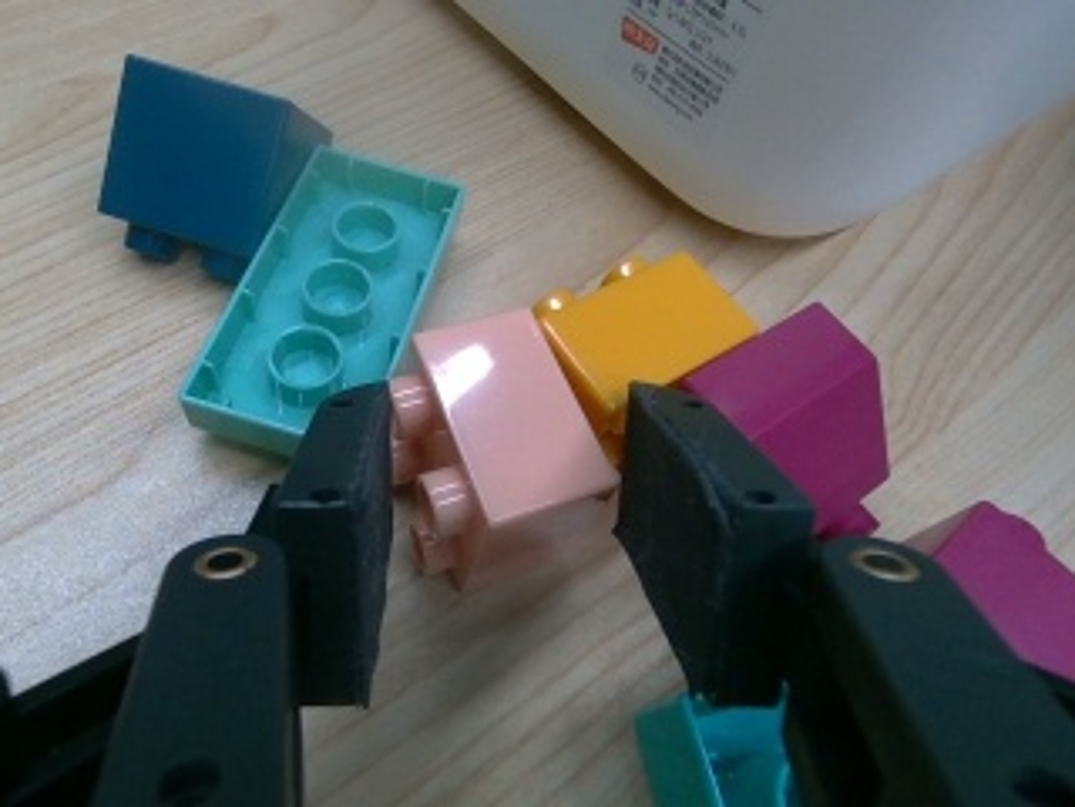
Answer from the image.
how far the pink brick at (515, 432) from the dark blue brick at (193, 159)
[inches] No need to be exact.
I'd say 3 in.
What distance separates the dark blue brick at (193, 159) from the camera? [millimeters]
Roughly 131 mm.
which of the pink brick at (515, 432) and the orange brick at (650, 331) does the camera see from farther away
I'd go with the orange brick.
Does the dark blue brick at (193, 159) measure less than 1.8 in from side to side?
Yes.
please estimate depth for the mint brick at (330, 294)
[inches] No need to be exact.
The mint brick at (330, 294) sits about 5 in away.
